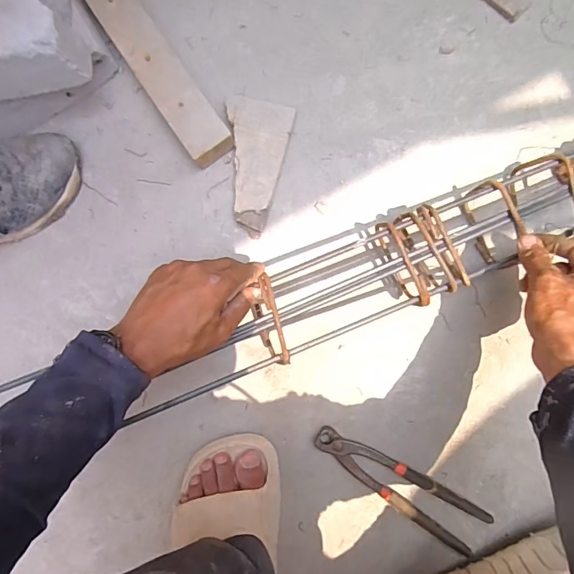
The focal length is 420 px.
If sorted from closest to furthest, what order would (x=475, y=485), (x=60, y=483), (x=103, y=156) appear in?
(x=60, y=483)
(x=475, y=485)
(x=103, y=156)

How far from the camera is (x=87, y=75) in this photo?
1.561 ft

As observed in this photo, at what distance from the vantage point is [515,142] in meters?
0.526

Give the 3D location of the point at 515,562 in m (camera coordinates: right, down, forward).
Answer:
(0.253, 0.305, 0.459)

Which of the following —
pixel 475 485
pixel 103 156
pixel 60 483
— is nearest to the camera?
pixel 60 483

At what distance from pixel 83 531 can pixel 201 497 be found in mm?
180

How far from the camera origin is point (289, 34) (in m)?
0.556

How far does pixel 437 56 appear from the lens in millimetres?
537

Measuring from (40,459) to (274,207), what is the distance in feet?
1.210

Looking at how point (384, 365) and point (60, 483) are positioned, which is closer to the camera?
point (60, 483)

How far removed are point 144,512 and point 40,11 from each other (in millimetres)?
582

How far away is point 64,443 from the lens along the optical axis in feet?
0.998

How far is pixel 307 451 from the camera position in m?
0.520

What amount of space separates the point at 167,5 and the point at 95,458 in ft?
1.999

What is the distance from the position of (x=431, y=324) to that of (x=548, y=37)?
399mm

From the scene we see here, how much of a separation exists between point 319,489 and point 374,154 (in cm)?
42.9

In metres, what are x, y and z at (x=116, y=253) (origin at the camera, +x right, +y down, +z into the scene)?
(-0.227, -0.045, 0.553)

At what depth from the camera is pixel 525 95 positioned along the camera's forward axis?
0.531m

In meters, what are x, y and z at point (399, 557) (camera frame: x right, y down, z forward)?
(0.138, 0.332, 0.510)

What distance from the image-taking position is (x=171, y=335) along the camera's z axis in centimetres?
35.1

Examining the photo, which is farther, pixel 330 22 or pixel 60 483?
pixel 330 22

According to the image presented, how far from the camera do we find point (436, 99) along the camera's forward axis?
0.536m
